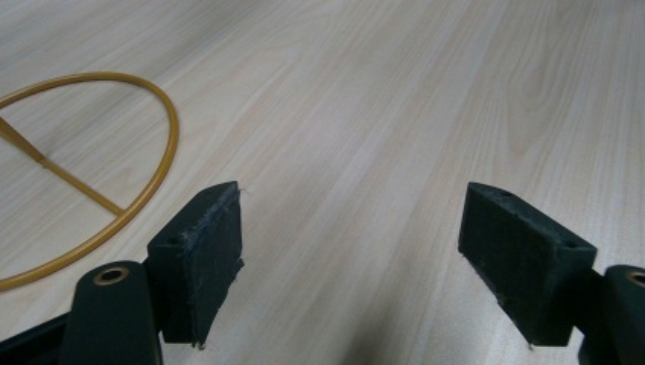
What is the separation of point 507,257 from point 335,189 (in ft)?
0.34

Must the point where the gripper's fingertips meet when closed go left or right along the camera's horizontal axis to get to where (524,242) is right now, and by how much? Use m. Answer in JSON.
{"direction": "right", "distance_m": 0.036}

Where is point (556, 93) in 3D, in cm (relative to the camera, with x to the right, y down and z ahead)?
(14.6, -5.6, 20.6)

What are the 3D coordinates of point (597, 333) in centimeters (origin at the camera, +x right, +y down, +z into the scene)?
(5.3, 2.9, 6.3)

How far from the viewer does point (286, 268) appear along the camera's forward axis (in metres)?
0.15

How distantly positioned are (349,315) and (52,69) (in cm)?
28.6

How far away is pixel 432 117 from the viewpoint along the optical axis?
20.0 cm

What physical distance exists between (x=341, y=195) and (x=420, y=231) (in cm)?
4.3

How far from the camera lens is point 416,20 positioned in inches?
10.30

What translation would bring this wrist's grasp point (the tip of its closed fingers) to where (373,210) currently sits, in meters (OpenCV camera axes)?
(0.016, 0.006, 0.052)

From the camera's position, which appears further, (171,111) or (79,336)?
(171,111)

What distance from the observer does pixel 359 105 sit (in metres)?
0.21

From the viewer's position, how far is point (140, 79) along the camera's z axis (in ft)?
0.76

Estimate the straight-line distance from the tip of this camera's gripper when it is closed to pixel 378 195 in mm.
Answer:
60

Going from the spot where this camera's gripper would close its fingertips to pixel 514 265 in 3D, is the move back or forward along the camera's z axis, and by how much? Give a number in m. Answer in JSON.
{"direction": "back", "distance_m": 0.036}

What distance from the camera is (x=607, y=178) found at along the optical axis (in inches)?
6.63

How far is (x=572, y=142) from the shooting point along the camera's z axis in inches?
7.21

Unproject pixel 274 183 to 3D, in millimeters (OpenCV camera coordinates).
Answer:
(-26, 0, 179)

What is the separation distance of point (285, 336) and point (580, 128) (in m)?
0.20

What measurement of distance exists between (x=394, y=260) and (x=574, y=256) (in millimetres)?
89

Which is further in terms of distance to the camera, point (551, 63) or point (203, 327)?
point (551, 63)

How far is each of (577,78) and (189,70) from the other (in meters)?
0.27

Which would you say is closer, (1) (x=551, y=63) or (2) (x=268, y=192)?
(2) (x=268, y=192)

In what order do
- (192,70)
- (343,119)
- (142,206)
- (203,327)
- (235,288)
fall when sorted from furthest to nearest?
(192,70)
(343,119)
(142,206)
(235,288)
(203,327)

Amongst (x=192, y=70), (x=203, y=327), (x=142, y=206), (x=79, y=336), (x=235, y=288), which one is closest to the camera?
(x=79, y=336)

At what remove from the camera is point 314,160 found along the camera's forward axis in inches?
7.34

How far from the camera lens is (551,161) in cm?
17.6
